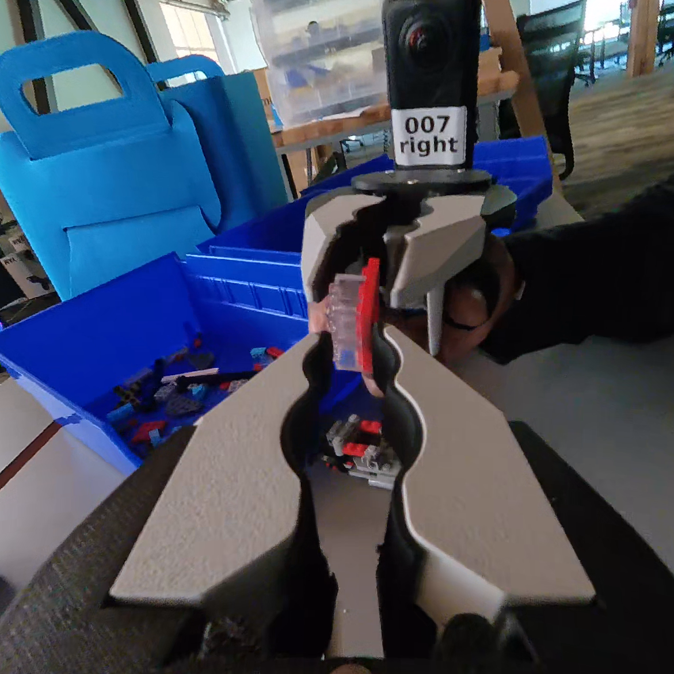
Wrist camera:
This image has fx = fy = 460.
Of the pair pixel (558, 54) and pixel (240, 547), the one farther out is pixel (558, 54).
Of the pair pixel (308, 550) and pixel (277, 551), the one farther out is pixel (308, 550).
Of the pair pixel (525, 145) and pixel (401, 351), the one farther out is pixel (525, 145).
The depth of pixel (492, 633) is 5.8 cm.
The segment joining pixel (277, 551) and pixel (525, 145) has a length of 71.1 cm.
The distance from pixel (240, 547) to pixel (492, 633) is 3.8 cm.
